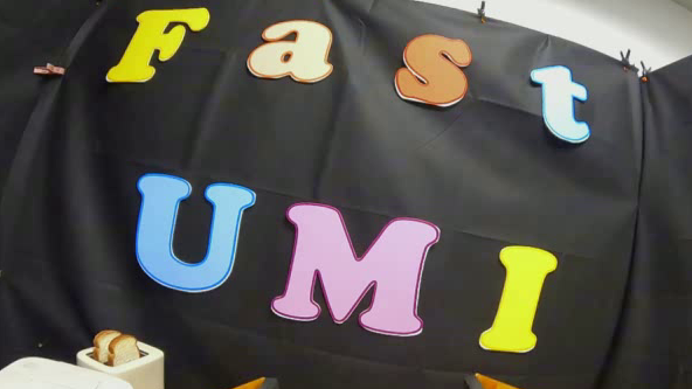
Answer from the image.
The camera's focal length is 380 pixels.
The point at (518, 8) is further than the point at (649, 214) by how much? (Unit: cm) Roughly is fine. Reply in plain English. 28 cm, approximately.
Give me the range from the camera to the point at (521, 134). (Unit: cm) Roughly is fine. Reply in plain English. Maybe 93 cm.
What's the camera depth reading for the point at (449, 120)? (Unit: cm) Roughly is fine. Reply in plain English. It's about 94 cm away.
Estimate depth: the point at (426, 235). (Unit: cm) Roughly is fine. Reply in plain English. Roughly 86 cm.
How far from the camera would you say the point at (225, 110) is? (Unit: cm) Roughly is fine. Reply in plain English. Estimated at 94 cm.
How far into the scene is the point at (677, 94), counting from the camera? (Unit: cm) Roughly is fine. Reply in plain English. 83 cm.
